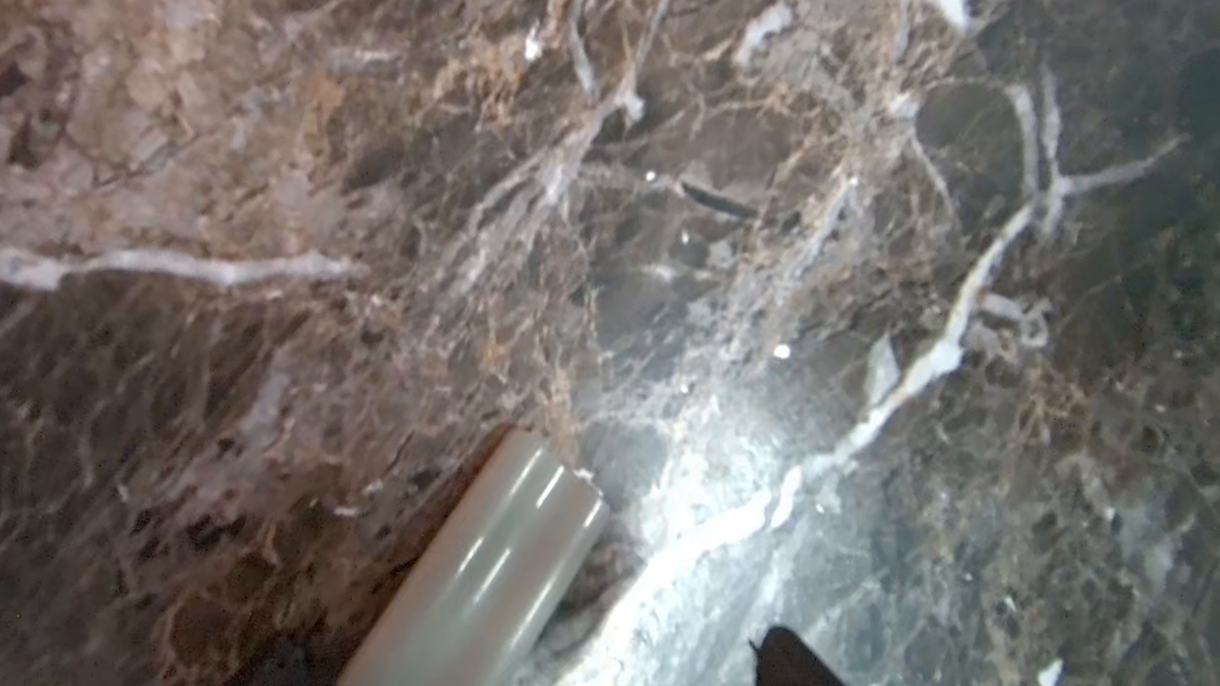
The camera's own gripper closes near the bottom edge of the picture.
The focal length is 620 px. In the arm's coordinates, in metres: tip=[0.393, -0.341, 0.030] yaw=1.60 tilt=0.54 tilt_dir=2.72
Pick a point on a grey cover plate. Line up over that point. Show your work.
Grey cover plate: pixel (472, 606)
Where the gripper would land: (509, 646)
Gap right in the image ~ -0.007 m
Gap up in the image ~ 0.007 m
Image right, in the arm's axes = (cos(yaw), sin(yaw)) = (cos(1.60), sin(1.60)) = (-0.029, 1.000)
Image up, in the arm's axes = (-sin(yaw), cos(yaw)) = (-1.000, -0.029)
Move = gap right * image right + gap up * image up = -0.007 * (-0.029, 1.000) + 0.007 * (-1.000, -0.029) = (-0.007, -0.007) m
Target = tip + move = (0.393, -0.341) + (-0.007, -0.007) = (0.386, -0.348) m
Distance to move = sqrt((-0.007)**2 + (-0.007)**2) = 0.010 m
Lined up already (within 0.02 m)? 0.010 < 0.02, so yes
